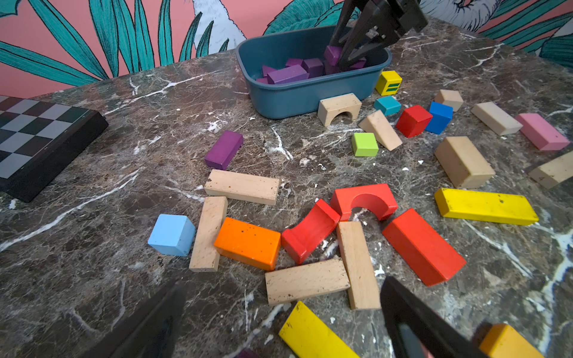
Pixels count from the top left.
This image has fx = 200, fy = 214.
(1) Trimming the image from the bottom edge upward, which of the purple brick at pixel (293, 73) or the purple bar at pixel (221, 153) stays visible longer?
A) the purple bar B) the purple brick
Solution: B) the purple brick
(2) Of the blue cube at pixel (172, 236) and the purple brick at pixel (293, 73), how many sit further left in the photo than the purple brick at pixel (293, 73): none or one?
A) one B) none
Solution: A) one
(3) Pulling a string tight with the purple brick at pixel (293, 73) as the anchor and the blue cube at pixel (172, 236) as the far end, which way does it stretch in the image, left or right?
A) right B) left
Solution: B) left
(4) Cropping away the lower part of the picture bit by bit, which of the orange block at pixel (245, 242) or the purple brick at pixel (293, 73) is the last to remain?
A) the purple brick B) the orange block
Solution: A) the purple brick
